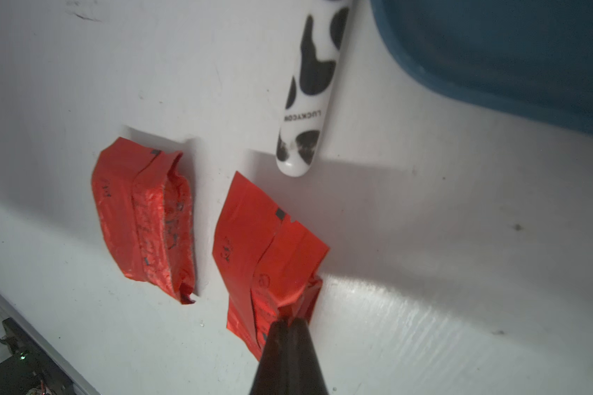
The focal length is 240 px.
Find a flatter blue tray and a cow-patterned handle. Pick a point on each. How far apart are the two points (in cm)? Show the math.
Flatter blue tray: at (491, 39), depth ≈ 6.9 cm
Cow-patterned handle: at (310, 87), depth ≈ 8.4 cm
Gap across the image ≈ 5.0 cm
Depth gap = 8.4 - 6.9 = 1.5 cm
Straight-line distance = √(gap across the image² + depth gap²) = √(5.0² + 1.5²) = 5.2 cm
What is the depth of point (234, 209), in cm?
10.8
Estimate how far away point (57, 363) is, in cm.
36.8
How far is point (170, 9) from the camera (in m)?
0.113
